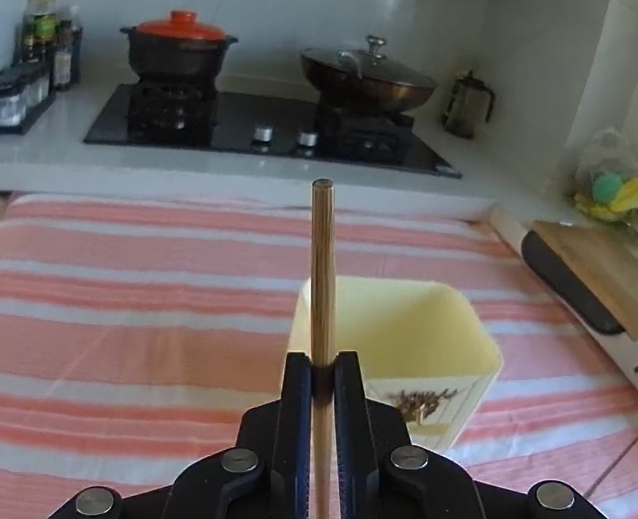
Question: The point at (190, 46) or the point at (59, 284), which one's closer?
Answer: the point at (59, 284)

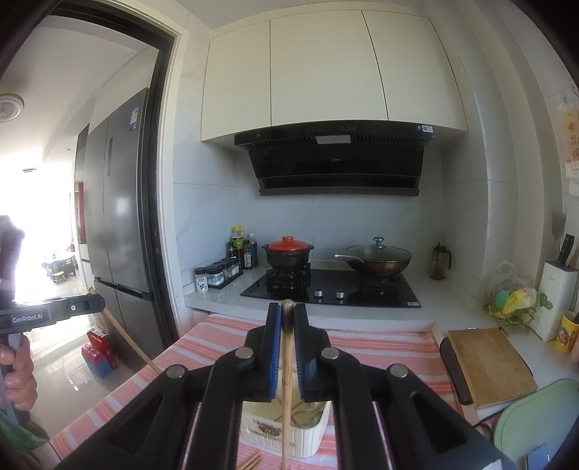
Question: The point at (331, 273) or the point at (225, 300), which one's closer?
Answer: the point at (225, 300)

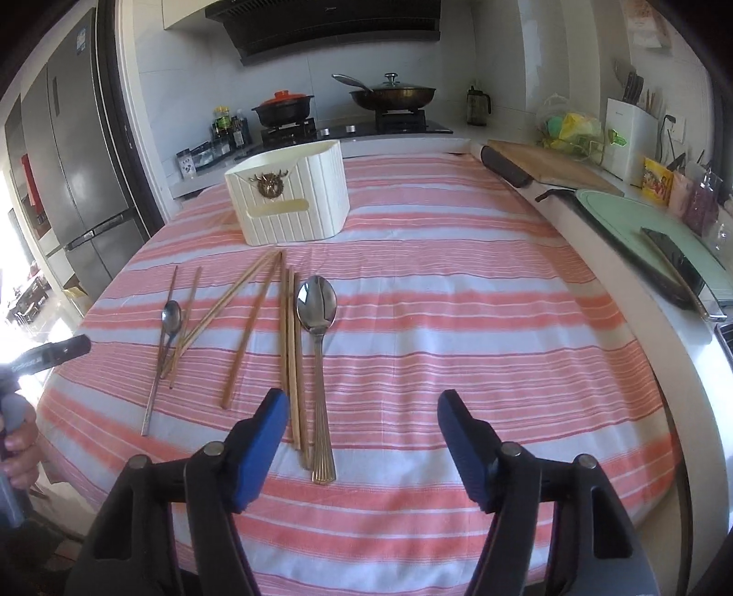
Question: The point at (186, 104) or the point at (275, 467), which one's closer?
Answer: the point at (275, 467)

